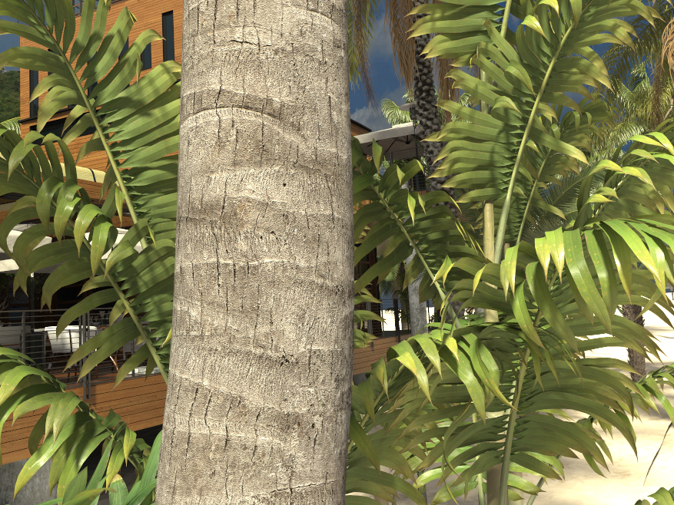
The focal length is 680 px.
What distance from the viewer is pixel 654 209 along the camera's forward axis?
3662 millimetres

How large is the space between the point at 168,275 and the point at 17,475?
736 centimetres

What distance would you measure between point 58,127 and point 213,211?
20921 mm

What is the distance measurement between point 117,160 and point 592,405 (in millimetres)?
2231

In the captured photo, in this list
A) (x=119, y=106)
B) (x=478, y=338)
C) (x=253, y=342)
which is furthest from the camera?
(x=119, y=106)

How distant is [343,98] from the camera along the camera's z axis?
60.0 inches

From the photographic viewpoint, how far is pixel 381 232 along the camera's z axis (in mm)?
3339

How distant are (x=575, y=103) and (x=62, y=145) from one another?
8.27 ft

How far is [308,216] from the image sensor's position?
55.0 inches

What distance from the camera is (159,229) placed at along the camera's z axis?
294 centimetres

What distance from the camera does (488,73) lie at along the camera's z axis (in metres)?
3.12

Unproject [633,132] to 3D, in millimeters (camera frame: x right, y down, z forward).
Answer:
(16358, -6629, 37006)

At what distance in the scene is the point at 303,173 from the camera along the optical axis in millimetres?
1402

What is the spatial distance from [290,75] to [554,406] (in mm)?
2015

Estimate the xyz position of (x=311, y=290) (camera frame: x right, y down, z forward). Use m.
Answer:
(-0.05, 0.08, 1.39)

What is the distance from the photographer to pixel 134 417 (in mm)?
9557

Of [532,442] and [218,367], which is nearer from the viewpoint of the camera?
[218,367]

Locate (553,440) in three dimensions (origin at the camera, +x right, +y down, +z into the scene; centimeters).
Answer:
(92, 80, 290)

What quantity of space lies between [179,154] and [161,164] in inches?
58.5

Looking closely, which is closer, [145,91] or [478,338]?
[478,338]

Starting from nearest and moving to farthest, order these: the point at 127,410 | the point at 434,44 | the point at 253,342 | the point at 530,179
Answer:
the point at 253,342 → the point at 434,44 → the point at 530,179 → the point at 127,410

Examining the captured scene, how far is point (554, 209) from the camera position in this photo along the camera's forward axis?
18.9 ft

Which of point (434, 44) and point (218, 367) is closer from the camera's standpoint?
point (218, 367)
